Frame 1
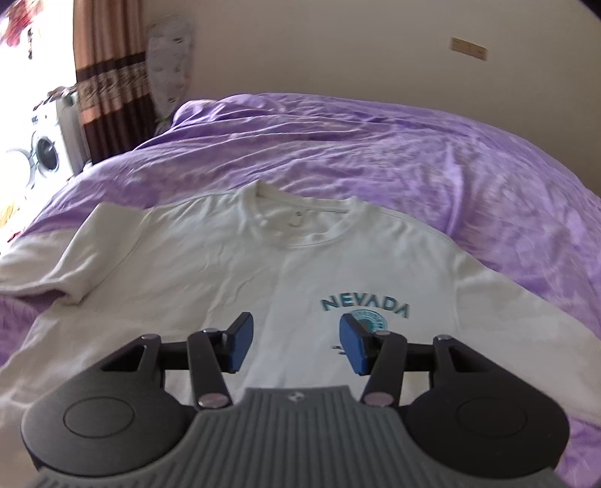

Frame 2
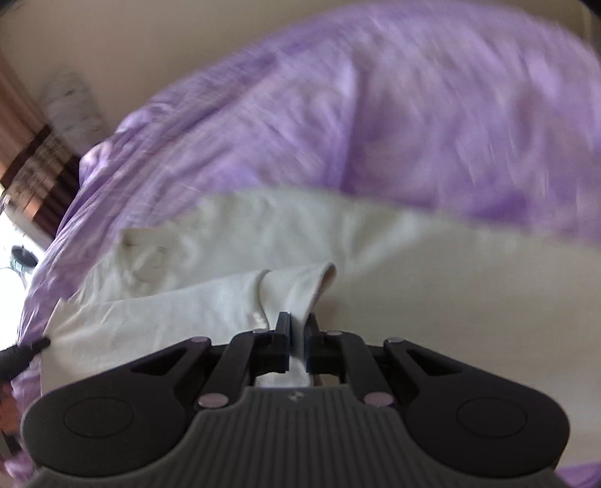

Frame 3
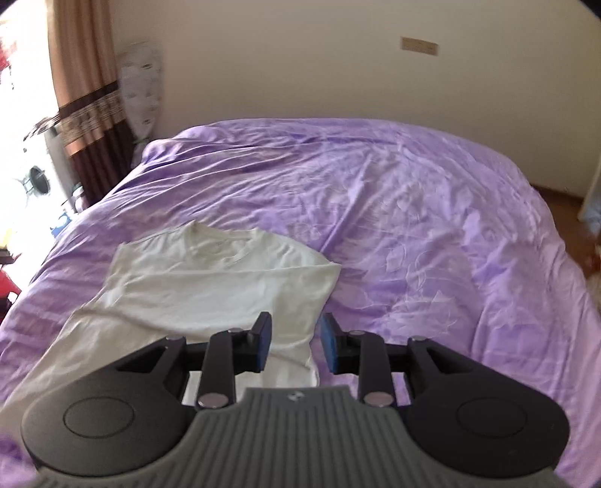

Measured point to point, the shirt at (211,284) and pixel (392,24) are 185.1 centimetres apart.
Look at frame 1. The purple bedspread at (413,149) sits 64.0 centimetres from the camera.
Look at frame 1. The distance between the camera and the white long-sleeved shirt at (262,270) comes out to 34.1 centimetres.
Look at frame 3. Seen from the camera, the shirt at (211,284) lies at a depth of 53.7 centimetres.
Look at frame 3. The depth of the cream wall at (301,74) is 160.1 centimetres.
